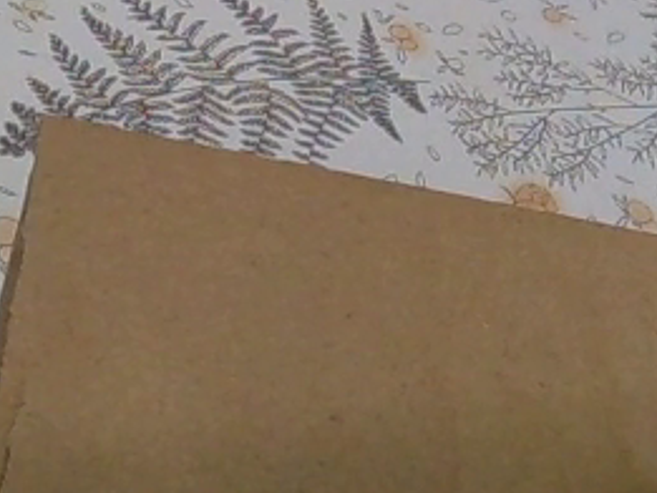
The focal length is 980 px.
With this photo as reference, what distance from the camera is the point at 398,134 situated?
35.1 centimetres

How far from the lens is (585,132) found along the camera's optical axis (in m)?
0.389

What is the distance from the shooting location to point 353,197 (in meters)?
0.108

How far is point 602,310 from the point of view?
0.112 metres

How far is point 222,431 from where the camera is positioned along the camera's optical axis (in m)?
0.087

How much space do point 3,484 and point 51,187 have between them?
0.098 feet

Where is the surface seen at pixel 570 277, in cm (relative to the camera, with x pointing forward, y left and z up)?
(11.3, -2.6, -0.3)

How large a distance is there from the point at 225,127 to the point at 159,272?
0.234m

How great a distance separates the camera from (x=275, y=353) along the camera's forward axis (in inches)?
3.69

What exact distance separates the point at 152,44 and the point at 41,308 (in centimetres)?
25.8

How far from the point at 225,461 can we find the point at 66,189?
0.031m

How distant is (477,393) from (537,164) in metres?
0.281

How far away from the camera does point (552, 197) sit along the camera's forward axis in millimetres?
364

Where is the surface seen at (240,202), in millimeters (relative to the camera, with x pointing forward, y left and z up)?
(102, 9, 5)

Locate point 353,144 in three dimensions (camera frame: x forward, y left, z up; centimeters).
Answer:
(34.1, -0.8, 3.5)

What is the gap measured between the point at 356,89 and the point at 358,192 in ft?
0.830

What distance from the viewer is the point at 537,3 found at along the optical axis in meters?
0.424

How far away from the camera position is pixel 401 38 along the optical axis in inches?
14.95
